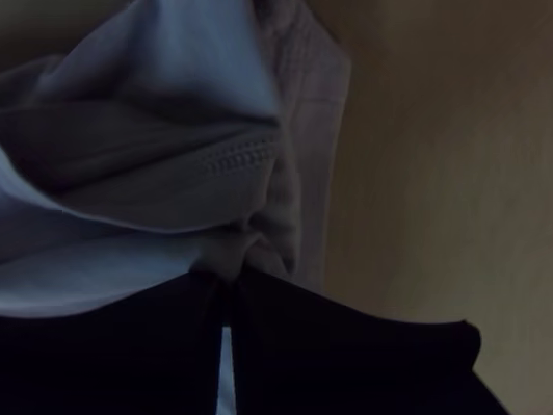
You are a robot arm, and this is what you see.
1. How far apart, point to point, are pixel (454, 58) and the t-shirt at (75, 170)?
about 0.140 metres
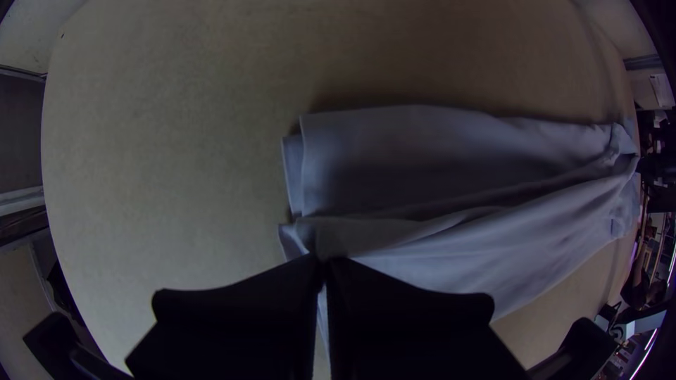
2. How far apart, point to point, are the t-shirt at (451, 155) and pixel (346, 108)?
about 0.075 metres
